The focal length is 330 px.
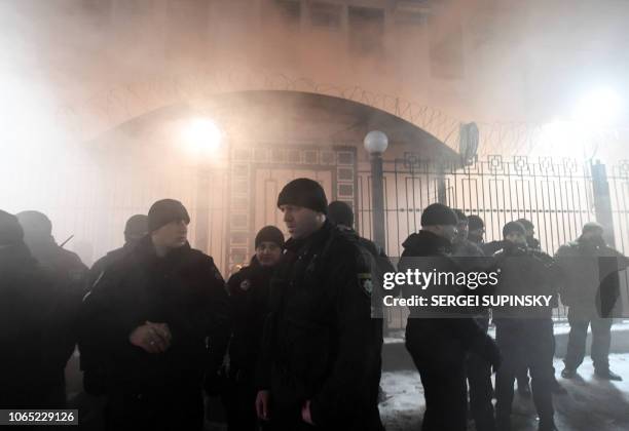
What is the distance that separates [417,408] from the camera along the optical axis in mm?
3629

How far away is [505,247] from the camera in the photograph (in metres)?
3.31

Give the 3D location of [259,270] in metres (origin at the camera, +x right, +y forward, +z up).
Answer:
(-0.46, 2.73, -0.46)

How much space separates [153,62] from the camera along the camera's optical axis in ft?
22.9

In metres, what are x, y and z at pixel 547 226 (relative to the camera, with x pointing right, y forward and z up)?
(5.56, 7.86, -0.26)

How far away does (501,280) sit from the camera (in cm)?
320

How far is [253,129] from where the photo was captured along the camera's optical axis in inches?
289

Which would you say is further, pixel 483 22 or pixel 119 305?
pixel 483 22

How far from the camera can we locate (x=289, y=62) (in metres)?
7.43

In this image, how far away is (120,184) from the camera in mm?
6473

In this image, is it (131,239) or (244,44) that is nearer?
(131,239)

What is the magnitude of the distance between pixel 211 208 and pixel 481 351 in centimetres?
579

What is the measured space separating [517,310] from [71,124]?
26.8ft

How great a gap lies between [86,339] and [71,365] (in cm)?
275

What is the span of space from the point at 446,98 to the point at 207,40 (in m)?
5.72

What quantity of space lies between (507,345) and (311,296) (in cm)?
261

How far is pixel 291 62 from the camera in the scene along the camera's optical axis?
7434 mm

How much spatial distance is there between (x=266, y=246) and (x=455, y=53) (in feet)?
25.8

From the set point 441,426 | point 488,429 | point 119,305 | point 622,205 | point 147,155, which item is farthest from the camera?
point 622,205

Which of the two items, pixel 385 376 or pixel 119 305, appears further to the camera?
pixel 385 376

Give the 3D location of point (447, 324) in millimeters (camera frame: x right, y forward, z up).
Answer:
(944, 2336, -776)

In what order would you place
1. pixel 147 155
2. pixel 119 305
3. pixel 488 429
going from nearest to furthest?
pixel 119 305 < pixel 488 429 < pixel 147 155

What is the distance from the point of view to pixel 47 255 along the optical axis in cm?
289
